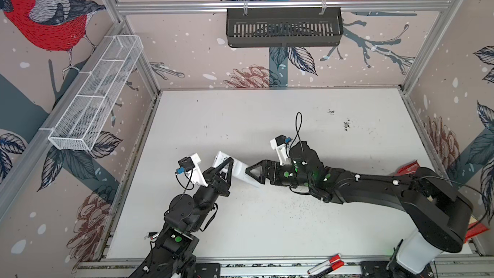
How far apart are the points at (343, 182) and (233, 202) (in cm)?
44.1
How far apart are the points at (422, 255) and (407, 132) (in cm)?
62.4
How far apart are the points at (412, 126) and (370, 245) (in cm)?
54.4
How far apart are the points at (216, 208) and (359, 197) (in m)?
0.37
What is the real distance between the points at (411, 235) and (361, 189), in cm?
15.0
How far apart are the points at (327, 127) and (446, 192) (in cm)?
63.5
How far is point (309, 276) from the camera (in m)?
0.76
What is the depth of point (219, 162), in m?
0.74
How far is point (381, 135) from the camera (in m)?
1.07
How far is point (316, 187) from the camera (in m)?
0.67
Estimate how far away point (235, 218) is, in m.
0.86
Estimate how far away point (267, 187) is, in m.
0.93
